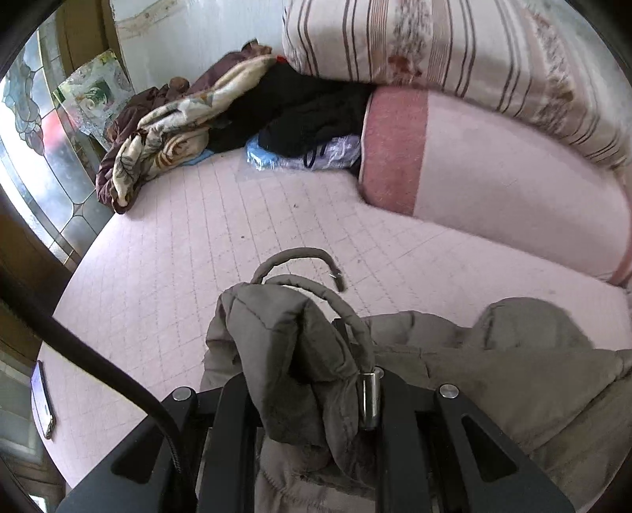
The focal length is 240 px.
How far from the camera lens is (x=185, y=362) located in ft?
0.831

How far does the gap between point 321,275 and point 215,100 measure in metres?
0.410

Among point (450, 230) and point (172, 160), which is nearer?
point (450, 230)

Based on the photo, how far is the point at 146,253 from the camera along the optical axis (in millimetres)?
355

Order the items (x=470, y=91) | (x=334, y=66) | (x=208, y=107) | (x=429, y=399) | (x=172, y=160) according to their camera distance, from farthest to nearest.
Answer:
(x=172, y=160) → (x=208, y=107) → (x=334, y=66) → (x=470, y=91) → (x=429, y=399)

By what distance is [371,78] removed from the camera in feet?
1.113

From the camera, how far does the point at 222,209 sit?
0.393 metres

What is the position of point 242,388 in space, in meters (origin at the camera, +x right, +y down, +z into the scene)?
(-0.023, 0.040, 0.068)

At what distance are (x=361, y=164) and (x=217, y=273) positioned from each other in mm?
325

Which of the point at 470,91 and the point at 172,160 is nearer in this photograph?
the point at 470,91

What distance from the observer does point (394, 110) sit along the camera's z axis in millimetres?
338

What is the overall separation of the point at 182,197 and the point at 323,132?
30.8cm

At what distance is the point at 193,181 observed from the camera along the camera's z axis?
1.458 ft

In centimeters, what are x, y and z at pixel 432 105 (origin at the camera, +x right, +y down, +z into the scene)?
(19.6, -26.4, 30.7)

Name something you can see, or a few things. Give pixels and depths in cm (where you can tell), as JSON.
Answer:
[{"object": "patterned blanket", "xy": [166, 142], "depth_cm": 42.3}, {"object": "plastic bag", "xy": [316, 156], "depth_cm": 43.3}, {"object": "drawstring", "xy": [301, 252]}, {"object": "olive padded jacket", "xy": [494, 375]}, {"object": "pink quilted bed", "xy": [198, 257], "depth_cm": 34.5}, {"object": "rolled pink quilt", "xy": [474, 186], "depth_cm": 32.0}]

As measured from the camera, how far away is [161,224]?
1.280 feet

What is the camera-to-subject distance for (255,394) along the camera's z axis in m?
0.061

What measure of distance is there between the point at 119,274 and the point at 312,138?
0.447 metres
